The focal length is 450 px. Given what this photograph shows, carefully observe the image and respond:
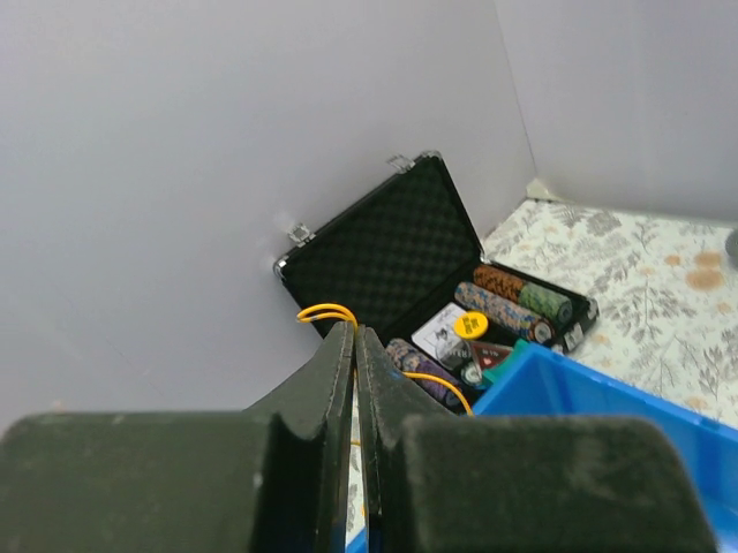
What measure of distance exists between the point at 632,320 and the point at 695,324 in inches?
2.65

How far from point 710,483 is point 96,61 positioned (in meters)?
0.711

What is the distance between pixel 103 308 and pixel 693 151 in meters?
0.816

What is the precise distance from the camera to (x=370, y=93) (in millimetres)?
652

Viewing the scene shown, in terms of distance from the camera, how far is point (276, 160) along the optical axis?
0.599 metres

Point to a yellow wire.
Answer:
(326, 310)

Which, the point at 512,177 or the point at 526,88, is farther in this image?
the point at 512,177

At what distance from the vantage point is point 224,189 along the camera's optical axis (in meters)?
0.570

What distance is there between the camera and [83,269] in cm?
50.4

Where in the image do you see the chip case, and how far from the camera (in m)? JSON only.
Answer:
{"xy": [381, 254], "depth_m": 0.677}

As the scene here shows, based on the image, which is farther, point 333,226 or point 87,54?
point 333,226

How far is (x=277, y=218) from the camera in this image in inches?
24.41

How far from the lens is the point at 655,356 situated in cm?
53.2

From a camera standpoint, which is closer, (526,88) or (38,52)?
(38,52)

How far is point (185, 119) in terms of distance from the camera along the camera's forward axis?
1.719 ft

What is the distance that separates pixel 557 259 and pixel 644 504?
0.766m

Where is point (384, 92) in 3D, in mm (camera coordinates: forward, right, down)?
(665, 36, -278)

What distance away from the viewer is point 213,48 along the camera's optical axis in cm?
52.2

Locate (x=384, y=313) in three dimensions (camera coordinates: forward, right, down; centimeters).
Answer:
(70.9, 3.8, 5.2)
